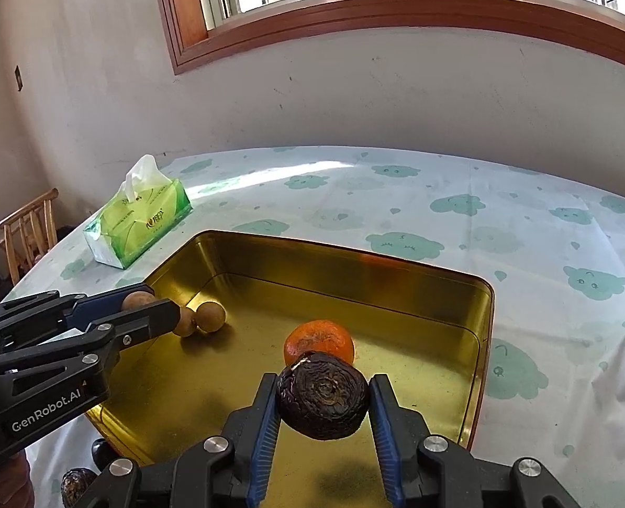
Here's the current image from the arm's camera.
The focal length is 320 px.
how far away is point <253, 499> from the camera in this shot
a: 59mm
b: 29mm
c: 7mm
d: 14mm
a

What's the camera's distance to point <299, 448>?
a: 80mm
b: 41mm
c: 157mm
d: 21mm
c

Please give distance of point <540, 148> from point <253, 499>.
a: 287mm
b: 627mm
b

I need to know: is point <366, 504> over 77mm from the camera?
a: No
b: Yes
b

